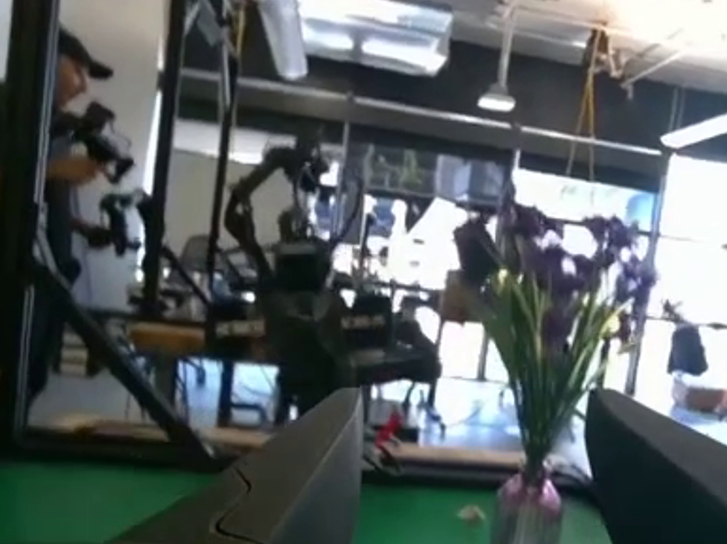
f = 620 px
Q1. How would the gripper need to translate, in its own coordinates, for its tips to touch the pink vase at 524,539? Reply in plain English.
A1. To get to the pink vase at 524,539: 6.4cm to the right, 29.3cm down and 31.2cm forward.

